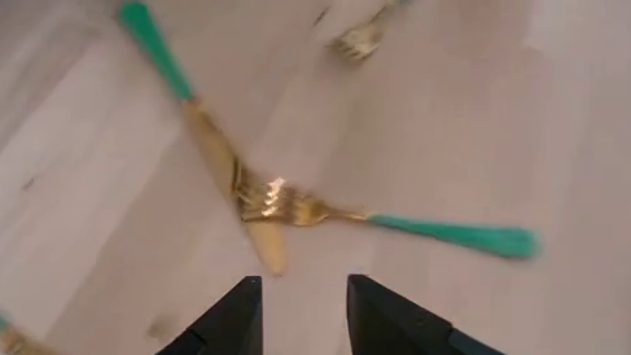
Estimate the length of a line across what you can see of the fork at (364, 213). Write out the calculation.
Real size ≈ 17.7 cm
Endpoints: (240, 195), (535, 238)
Size in the image = √((535 − 240)² + (238 − 195)²) = 298 px
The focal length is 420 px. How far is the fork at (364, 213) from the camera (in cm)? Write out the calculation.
Depth = focal length × real size / size in the image = 420 × 17.7 / 298 = 24.9 cm
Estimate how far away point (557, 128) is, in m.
0.28
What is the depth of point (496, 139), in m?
0.28
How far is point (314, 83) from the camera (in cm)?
29.2
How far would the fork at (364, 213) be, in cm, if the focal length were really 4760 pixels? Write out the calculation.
Depth = focal length × real size / size in the image = 4760 × 17.7 / 298 = 282.7 cm
